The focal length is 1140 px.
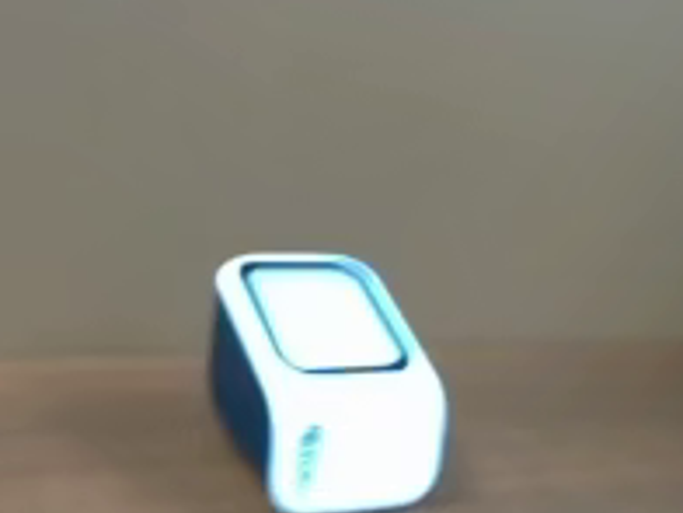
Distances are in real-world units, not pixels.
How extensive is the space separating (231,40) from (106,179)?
100 mm

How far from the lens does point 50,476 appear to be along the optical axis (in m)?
0.511

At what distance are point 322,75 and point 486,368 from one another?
0.694 ft

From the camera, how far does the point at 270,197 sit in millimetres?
664

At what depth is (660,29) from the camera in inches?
28.87

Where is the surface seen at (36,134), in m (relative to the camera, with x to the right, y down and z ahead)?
(-0.159, -0.063, 0.594)

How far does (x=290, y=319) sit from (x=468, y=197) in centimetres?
21.9

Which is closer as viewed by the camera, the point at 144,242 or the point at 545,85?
the point at 144,242

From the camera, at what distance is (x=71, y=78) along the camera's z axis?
59.1 cm

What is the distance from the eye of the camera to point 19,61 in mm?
578

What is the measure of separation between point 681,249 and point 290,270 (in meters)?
0.357

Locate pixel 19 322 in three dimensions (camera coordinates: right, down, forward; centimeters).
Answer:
(-18.0, 3.7, 62.6)

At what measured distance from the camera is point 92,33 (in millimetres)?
588

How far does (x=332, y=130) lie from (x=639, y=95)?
21.3 cm

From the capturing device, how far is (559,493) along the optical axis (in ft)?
1.894

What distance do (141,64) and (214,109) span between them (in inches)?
1.90

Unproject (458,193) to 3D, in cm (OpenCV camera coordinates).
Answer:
(7.2, -3.7, 71.7)

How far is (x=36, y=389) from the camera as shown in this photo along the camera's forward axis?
59.3 centimetres

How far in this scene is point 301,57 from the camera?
2.101 ft
